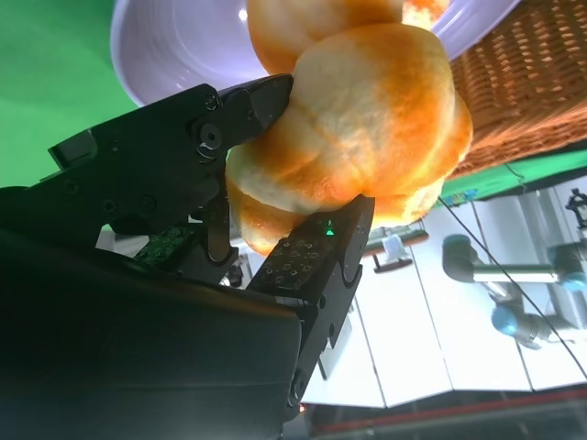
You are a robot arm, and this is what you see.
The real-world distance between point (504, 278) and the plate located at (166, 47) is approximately 147.7 centimeters.
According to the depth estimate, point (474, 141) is 21.2 centimeters from the camera.
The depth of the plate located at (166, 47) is 16.5 centimeters.
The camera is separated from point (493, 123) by 20.9 centimeters.
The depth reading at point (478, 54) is 22.9 centimeters.
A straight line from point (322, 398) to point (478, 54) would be 215.9 centimeters long.
